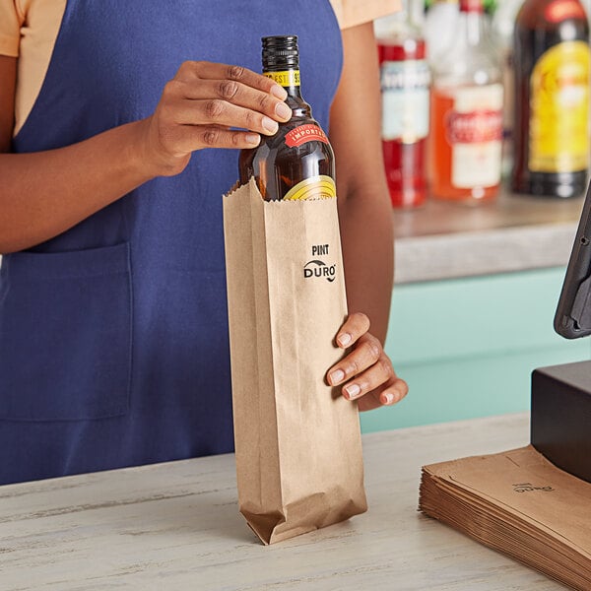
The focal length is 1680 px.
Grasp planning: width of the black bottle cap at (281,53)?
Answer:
0.1 ft
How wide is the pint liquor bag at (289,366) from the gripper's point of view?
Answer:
0.3 ft
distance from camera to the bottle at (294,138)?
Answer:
4.4 ft
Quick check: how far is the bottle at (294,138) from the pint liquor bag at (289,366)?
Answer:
0.6 ft
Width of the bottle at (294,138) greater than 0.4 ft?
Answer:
no
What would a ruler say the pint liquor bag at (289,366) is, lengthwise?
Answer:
0.9 ft
